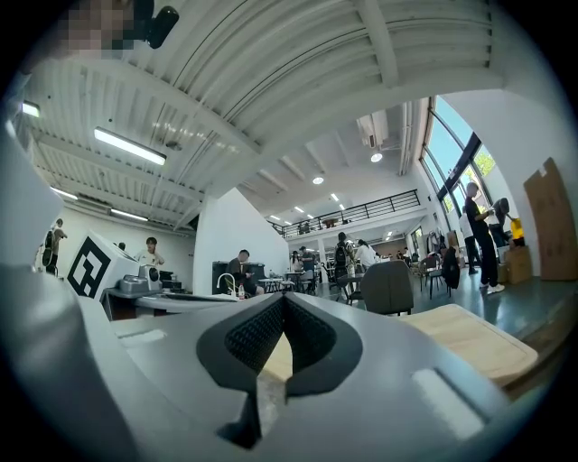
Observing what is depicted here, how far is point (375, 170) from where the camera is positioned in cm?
578.5

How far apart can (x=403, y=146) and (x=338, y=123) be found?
184.57 inches

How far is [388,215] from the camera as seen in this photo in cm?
513.6

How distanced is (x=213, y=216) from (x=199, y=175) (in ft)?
3.022

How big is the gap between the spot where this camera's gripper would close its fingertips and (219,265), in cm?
308.5

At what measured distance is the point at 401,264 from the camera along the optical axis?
81.1 cm

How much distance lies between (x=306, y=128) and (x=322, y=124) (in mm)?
195

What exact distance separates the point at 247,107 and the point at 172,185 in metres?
2.292

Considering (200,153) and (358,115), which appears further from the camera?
(200,153)

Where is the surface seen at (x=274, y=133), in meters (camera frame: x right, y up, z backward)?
(-0.167, 1.264, -1.640)

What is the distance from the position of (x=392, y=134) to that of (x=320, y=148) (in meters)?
3.069

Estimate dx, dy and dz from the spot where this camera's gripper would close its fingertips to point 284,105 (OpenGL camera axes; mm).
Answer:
(-10, 1451, -1161)

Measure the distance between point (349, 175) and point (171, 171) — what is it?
24.057 ft

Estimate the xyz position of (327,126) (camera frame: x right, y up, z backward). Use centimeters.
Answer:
(47.7, 115.5, -134.5)

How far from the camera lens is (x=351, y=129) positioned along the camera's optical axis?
174.12 inches

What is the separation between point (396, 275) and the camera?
816mm

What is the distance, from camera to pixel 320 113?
128.6 cm

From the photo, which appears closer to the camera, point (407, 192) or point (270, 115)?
point (270, 115)

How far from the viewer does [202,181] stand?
247.5 cm

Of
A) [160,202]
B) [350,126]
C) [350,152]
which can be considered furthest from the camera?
[350,152]

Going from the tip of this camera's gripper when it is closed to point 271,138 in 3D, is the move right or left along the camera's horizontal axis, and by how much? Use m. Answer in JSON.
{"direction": "left", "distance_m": 0.201}

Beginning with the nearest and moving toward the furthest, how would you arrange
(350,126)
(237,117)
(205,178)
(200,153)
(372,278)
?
(372,278) → (237,117) → (200,153) → (205,178) → (350,126)

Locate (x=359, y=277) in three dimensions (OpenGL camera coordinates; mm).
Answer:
(1011, -713, -1675)

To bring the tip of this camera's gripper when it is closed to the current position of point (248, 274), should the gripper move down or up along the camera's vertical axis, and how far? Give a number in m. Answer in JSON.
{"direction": "down", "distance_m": 0.873}

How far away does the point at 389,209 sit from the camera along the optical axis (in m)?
5.389

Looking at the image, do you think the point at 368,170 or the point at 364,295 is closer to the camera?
the point at 364,295

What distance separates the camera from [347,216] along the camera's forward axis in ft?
21.562
